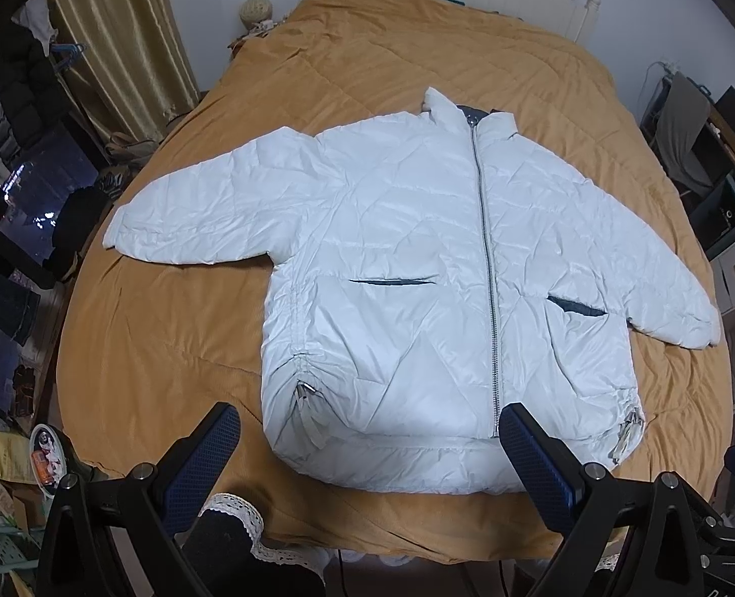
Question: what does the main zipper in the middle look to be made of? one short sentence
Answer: It looks like silver-colored metal.

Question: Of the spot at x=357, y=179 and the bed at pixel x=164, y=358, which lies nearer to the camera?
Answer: The bed at pixel x=164, y=358.

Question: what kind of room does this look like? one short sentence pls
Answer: It looks like a cluttered bedroom.

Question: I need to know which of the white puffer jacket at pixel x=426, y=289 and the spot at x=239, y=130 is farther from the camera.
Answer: The spot at x=239, y=130.

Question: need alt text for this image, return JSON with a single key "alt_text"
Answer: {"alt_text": "White puffer jacket spread out on a tan bedspread, with black gripper fingers at the bottom of the frame"}

